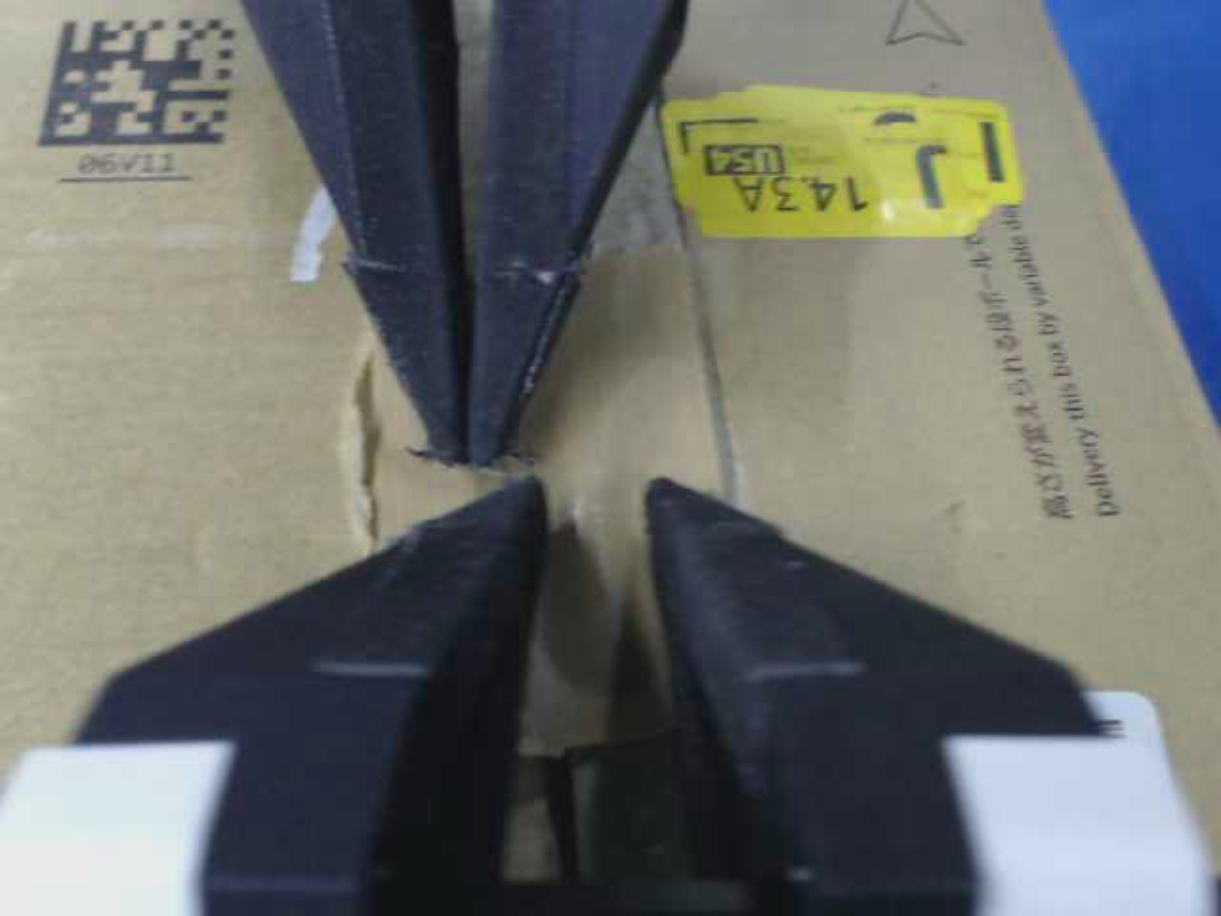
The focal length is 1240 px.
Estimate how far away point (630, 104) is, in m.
0.13
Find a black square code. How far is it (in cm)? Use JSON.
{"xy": [140, 81], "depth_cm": 21.1}
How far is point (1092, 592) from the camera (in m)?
0.17
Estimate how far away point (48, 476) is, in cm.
17.5
